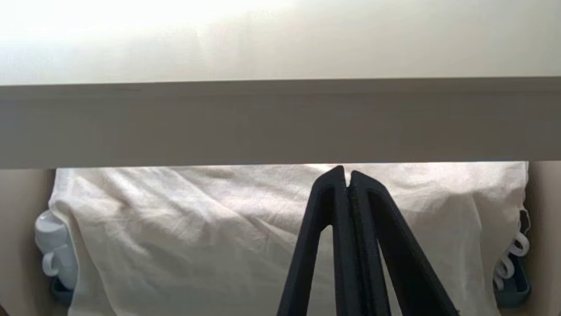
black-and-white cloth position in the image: Not in this picture
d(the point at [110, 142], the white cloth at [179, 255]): 336 mm
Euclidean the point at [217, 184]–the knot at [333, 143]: Not in frame
